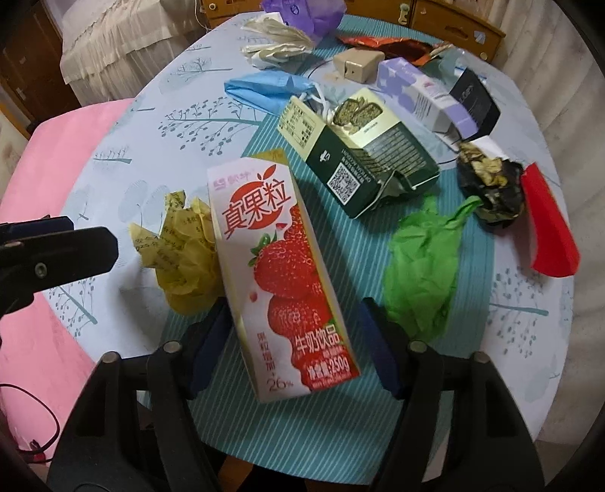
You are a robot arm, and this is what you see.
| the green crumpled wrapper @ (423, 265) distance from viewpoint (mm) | 103 |
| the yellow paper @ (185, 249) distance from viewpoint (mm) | 120 |
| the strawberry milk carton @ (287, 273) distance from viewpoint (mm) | 113 |
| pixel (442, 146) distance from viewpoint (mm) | 184 |
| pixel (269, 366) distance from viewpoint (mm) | 98 |
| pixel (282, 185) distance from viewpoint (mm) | 131 |
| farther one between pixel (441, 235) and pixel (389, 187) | pixel (389, 187) |
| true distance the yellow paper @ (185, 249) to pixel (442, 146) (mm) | 239 |
